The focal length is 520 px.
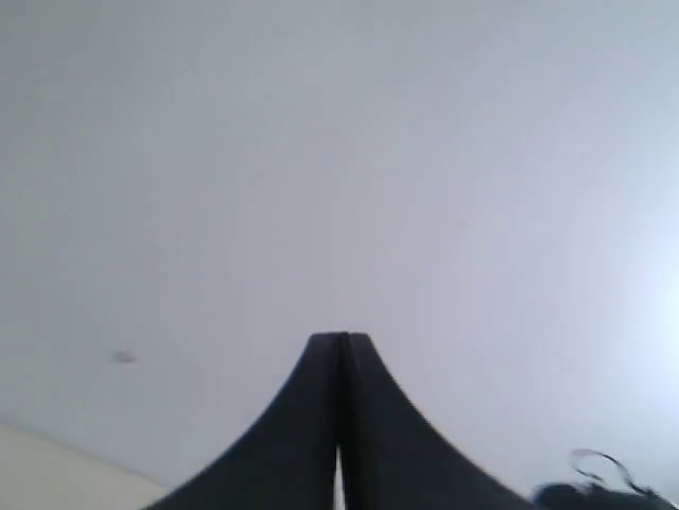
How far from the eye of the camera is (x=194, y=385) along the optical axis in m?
0.70

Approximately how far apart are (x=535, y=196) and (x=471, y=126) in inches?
5.59

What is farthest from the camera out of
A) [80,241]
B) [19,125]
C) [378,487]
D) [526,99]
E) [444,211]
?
[444,211]

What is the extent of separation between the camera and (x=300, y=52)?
611mm

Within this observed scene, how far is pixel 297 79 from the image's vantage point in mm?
621

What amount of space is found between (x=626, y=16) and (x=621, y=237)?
0.992ft

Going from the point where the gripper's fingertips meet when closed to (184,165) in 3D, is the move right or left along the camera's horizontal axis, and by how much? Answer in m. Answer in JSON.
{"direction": "left", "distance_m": 0.188}

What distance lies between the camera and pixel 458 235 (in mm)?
734

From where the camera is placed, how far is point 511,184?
2.332 ft

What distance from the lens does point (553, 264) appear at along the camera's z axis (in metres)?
0.77

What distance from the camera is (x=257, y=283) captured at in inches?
27.74

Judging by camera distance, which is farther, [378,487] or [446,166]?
[446,166]

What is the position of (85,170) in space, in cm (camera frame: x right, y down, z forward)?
(-28.6, -6.9, 59.7)

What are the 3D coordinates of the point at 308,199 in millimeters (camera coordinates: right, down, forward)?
(-39, -42, 688)

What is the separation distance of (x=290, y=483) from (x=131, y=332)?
2.132ft

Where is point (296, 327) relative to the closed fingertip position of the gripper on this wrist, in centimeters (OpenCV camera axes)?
(-6.0, 10.5, 62.1)

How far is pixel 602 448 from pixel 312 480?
1043 mm

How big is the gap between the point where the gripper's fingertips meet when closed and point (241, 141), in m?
0.56

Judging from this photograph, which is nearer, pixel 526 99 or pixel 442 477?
pixel 442 477

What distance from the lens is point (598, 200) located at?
0.74 m

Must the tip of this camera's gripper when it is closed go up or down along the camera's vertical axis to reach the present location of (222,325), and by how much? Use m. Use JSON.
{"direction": "down", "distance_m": 0.094}

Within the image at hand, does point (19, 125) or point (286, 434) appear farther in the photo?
point (19, 125)

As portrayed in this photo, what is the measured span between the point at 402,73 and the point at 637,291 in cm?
50.4

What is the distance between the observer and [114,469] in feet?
2.18

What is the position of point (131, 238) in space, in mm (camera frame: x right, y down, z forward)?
(-248, 9, 631)

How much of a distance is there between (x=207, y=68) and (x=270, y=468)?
0.60m

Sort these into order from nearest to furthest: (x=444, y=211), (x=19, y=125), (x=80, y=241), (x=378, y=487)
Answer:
(x=378, y=487) → (x=19, y=125) → (x=80, y=241) → (x=444, y=211)
